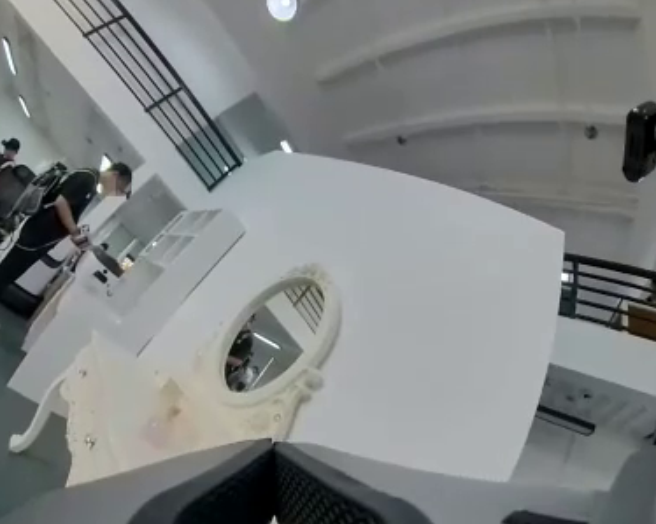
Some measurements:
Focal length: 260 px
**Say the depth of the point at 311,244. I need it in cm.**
146.0

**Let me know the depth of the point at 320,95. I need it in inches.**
202.5

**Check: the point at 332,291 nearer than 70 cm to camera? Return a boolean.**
False

